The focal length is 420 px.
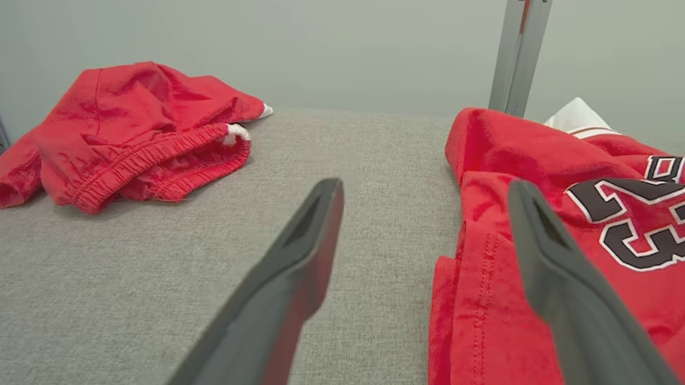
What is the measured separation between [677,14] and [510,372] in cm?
78.9

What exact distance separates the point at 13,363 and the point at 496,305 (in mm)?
247

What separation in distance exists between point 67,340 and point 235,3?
0.635m

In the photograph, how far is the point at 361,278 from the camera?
0.261m

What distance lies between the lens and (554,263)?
0.246ft

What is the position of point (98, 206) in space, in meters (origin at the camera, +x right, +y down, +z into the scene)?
(-0.169, 0.009, 0.318)

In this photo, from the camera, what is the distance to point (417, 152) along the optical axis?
1.271 feet

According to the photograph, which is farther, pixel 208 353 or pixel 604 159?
pixel 604 159

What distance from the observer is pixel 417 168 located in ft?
1.187

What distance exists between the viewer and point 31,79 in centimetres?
85.7

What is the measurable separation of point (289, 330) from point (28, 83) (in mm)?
1005

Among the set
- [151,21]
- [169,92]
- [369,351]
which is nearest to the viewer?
[369,351]

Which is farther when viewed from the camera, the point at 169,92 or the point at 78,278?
the point at 169,92

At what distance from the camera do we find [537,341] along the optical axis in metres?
0.204

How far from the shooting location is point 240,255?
283mm

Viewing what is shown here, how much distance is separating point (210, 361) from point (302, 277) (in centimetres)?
2.2

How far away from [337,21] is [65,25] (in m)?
0.486

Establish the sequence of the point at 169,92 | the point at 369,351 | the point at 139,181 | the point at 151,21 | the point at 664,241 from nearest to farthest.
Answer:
the point at 369,351 → the point at 664,241 → the point at 139,181 → the point at 169,92 → the point at 151,21

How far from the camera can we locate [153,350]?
0.234 m

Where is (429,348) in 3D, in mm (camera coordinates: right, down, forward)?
(44, 79, 208)

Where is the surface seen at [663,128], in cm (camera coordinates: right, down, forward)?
(64.8, -12.9, 73.8)

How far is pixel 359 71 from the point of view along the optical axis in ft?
2.518

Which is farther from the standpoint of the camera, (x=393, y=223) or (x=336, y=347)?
(x=393, y=223)
